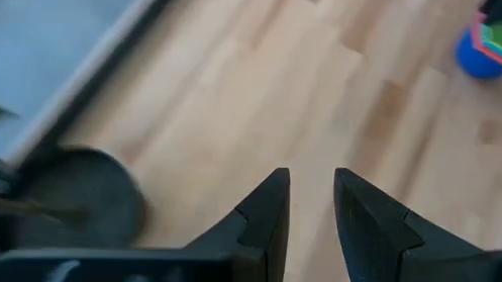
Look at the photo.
1. A gripper heading camera-right to come level with the leafy potted plant at 69,204 halts here. Which error is this, stopped short or overshot?
overshot
2. If the leafy potted plant at 69,204 slid straight toward the gripper, which way would it move across this image, left or right?
right
